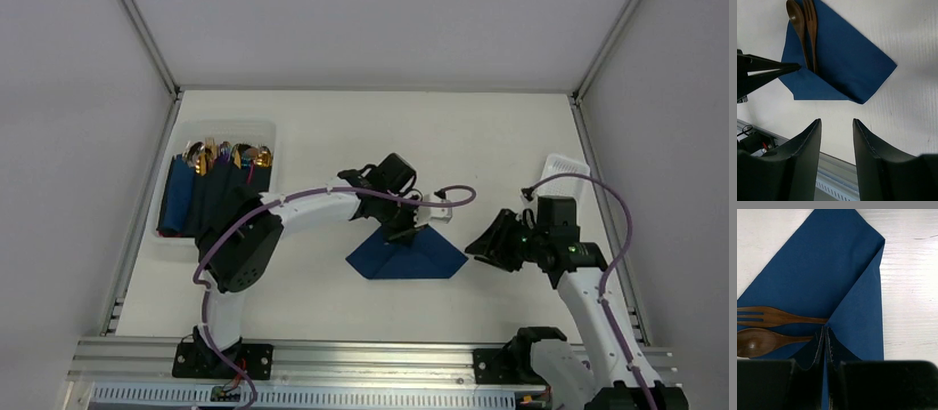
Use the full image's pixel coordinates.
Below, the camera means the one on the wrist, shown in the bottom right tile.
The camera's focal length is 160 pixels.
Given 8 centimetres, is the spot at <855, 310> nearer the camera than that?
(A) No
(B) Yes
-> A
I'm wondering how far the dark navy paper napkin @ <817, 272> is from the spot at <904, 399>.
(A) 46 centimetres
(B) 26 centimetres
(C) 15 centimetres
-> C
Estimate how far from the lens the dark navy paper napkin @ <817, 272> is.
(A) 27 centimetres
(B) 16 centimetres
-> B
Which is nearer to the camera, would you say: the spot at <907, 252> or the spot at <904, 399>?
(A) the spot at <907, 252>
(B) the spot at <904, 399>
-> B
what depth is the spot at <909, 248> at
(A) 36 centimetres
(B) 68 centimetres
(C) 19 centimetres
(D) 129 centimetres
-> C
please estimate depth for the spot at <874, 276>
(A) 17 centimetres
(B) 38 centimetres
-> A
